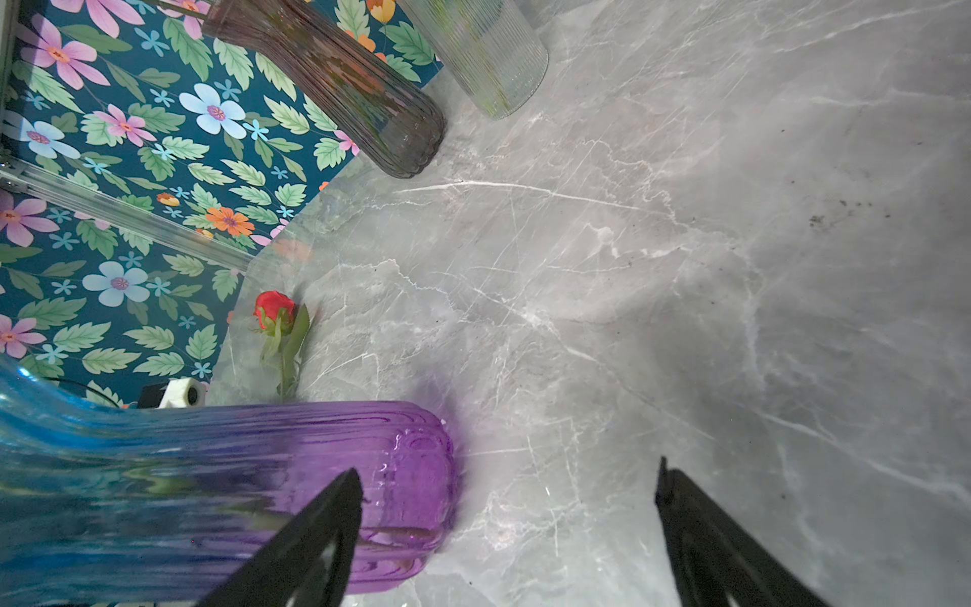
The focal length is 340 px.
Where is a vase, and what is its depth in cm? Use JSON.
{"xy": [376, 106], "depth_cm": 36.4}
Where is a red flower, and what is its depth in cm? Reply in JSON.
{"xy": [271, 302], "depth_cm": 50.1}
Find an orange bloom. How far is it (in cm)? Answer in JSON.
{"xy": [227, 220], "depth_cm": 74.9}
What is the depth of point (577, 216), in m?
0.250
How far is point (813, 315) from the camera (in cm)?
15.0
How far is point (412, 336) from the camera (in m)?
0.322
